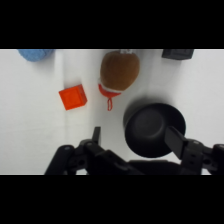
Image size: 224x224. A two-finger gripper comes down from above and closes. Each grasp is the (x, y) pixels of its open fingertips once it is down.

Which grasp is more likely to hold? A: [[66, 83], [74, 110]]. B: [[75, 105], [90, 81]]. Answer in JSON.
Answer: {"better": "A", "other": "finger_hits_object"}

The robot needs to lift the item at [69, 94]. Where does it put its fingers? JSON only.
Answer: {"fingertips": [[70, 81], [81, 109]]}

